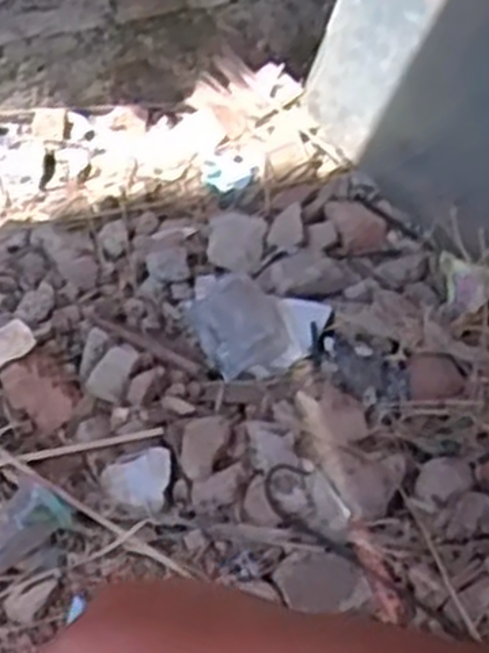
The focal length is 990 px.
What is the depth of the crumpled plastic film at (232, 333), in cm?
118.4
